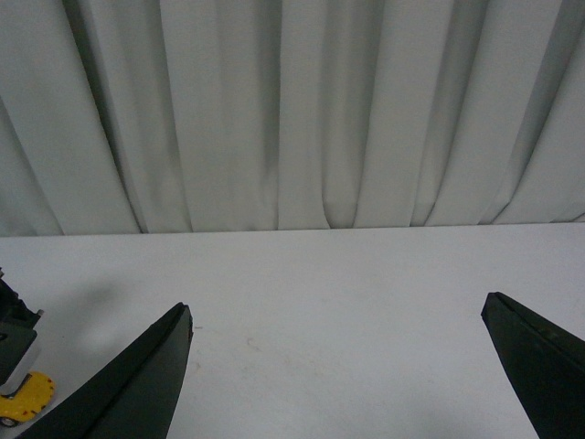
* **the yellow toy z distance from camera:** 12.7 inches
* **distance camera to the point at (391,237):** 23.4 inches
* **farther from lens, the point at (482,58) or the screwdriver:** not found
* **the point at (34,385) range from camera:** 13.2 inches
